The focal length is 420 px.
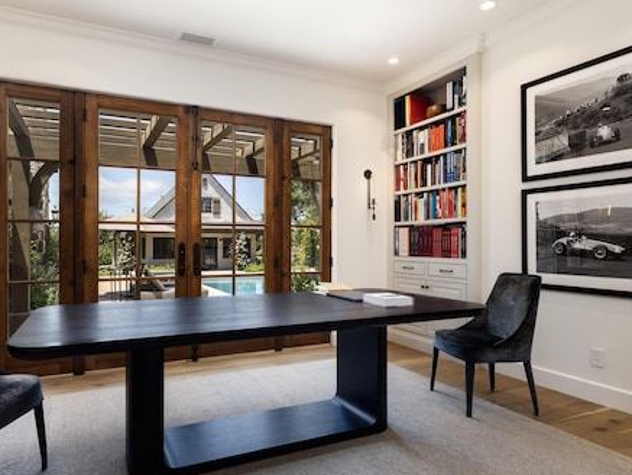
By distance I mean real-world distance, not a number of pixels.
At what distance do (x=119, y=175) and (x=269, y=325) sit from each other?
2.58 meters

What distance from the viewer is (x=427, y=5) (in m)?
3.43

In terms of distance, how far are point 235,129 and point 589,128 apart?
115 inches

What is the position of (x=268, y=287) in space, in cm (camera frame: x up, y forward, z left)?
(-53, 439, 52)

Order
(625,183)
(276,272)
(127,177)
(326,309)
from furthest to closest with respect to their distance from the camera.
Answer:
(276,272) > (127,177) > (625,183) > (326,309)

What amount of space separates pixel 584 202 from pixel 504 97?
3.81 ft

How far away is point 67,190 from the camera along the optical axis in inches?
135

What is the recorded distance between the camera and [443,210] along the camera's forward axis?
4368mm

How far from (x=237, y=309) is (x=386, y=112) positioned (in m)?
3.62

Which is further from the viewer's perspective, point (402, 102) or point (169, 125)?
point (402, 102)

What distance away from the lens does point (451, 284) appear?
13.8ft

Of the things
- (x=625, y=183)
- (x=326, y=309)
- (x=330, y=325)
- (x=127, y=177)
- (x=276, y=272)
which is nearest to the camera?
(x=330, y=325)

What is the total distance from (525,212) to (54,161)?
12.8 ft

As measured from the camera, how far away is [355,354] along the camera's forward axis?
8.56 feet

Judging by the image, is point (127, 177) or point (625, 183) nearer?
point (625, 183)

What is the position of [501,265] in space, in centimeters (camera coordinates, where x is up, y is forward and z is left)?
(-25, 380, -156)

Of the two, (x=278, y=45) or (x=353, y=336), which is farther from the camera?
(x=278, y=45)

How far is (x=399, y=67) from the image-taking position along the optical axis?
4.63 metres

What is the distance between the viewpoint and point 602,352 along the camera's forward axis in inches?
123

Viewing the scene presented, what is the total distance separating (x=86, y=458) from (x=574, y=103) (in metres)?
3.90

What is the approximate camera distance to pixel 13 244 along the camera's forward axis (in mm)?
3213

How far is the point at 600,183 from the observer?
3.14 m

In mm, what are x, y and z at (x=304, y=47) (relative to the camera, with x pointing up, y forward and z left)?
(1764, 4042, 129)
